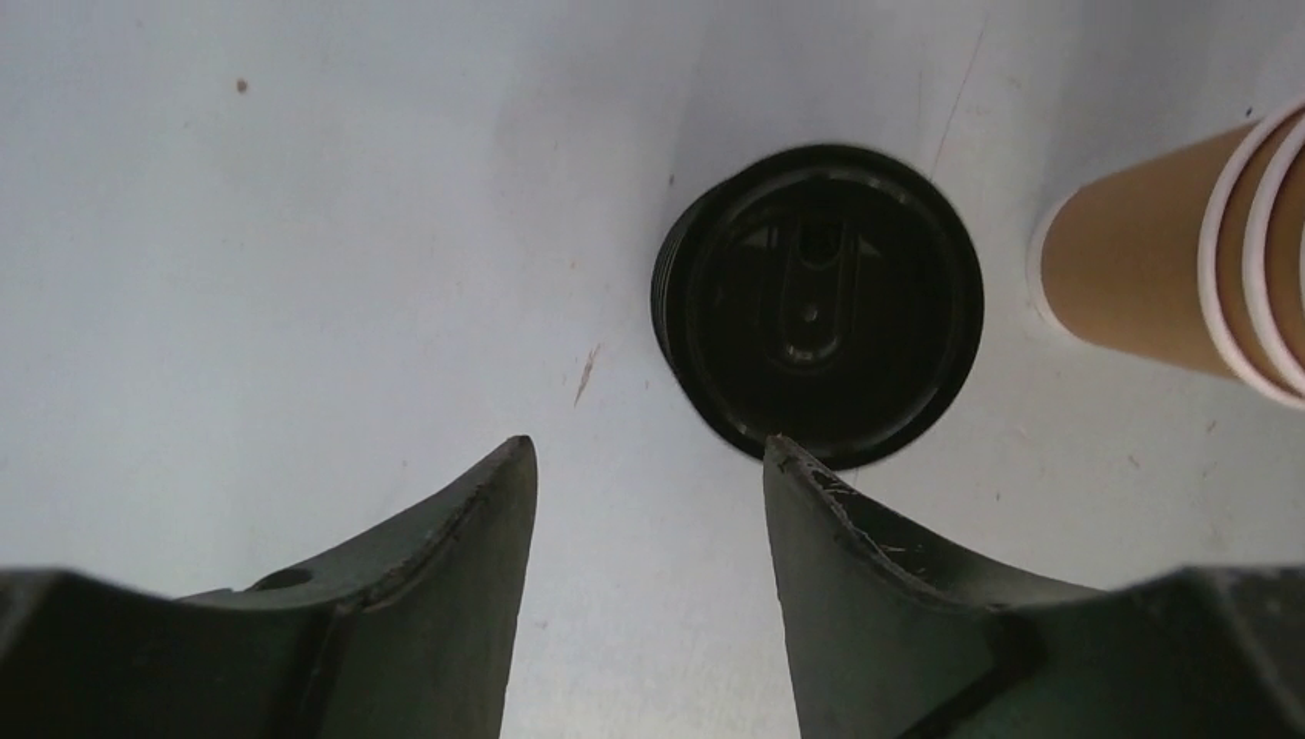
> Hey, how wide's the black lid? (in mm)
90
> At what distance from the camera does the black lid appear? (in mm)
206
